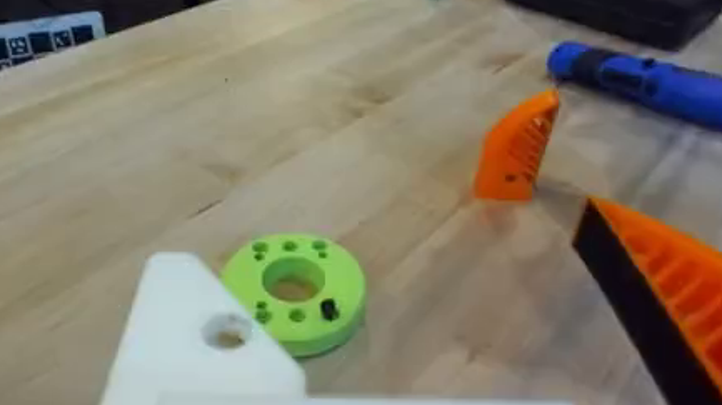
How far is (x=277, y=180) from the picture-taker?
1.572 ft

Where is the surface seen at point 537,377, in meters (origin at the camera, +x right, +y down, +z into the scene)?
(0.098, 0.098, 0.357)

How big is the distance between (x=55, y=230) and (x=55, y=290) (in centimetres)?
5.9

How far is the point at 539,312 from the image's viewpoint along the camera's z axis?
39.6 cm

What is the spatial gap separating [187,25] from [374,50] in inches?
8.85

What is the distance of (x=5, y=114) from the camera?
52.0cm

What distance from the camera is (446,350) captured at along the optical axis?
1.196 feet

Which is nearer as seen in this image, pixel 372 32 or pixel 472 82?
pixel 472 82

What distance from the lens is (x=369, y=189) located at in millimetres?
480

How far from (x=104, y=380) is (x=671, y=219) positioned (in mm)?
417

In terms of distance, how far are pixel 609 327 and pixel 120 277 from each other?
0.308 m

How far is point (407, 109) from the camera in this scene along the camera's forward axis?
586mm

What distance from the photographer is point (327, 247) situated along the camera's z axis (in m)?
0.394

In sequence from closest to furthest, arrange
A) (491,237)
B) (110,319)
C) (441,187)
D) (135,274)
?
(110,319) → (135,274) → (491,237) → (441,187)

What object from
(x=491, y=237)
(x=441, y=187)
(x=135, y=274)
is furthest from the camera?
(x=441, y=187)

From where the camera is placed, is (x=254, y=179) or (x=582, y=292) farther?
(x=254, y=179)

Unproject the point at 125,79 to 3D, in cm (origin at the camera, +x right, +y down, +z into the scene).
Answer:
(-23.6, -12.4, 58.7)

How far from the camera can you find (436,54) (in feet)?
2.254

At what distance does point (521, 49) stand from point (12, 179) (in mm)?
550

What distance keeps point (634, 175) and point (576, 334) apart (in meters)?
0.199

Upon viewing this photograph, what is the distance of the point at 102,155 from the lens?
0.485 meters

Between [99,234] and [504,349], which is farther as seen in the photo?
[99,234]

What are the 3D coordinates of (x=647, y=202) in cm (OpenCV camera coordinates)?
(22.2, 0.0, 49.9)
